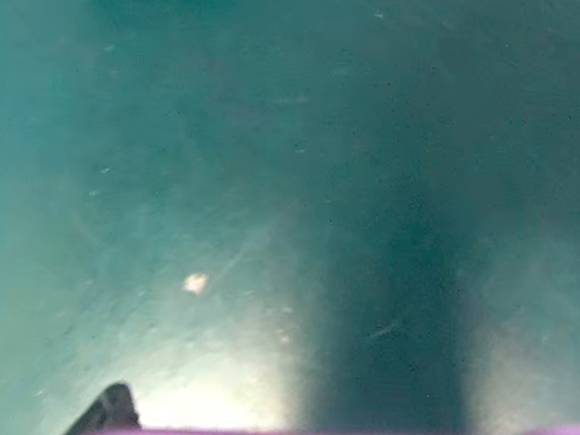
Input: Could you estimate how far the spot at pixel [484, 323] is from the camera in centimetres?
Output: 18.1
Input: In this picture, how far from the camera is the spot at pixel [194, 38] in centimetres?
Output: 18.8
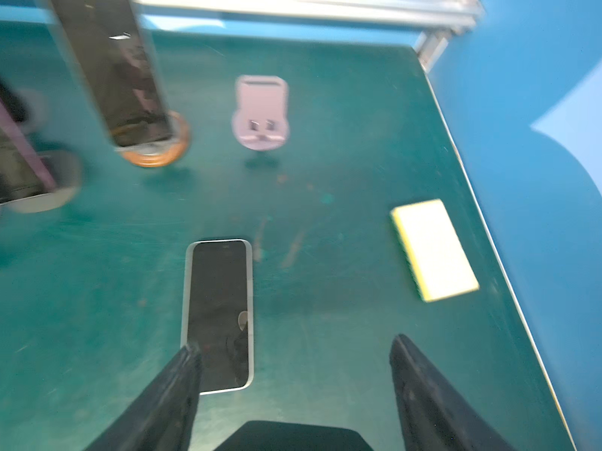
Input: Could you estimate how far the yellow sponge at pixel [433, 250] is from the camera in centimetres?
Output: 33.7
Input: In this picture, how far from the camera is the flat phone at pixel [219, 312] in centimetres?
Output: 28.6
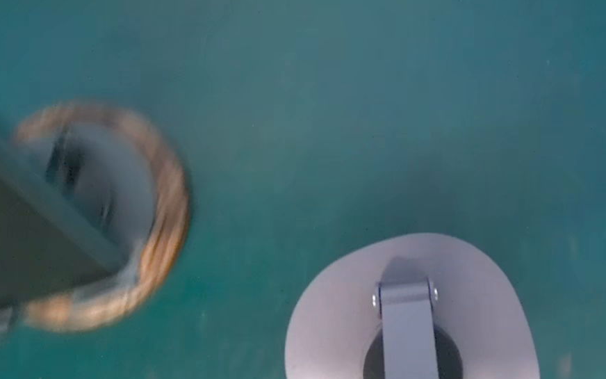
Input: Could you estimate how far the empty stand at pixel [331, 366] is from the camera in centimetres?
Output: 15.4
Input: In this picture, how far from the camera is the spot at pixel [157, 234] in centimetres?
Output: 22.4
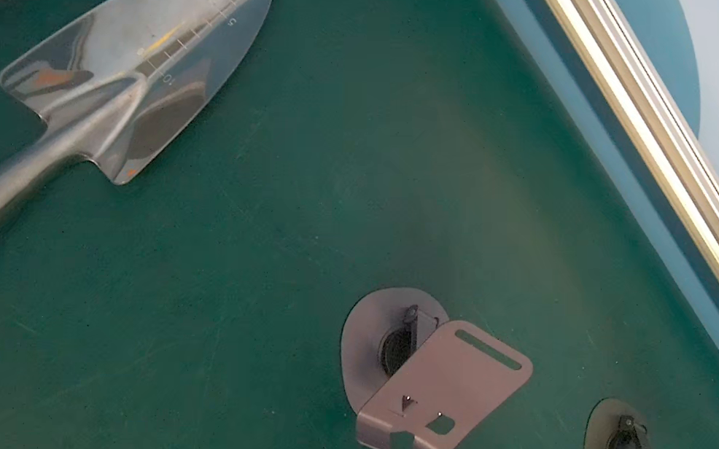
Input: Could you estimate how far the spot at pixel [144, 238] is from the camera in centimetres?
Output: 26.3
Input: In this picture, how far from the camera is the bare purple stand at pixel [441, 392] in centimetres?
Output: 24.3
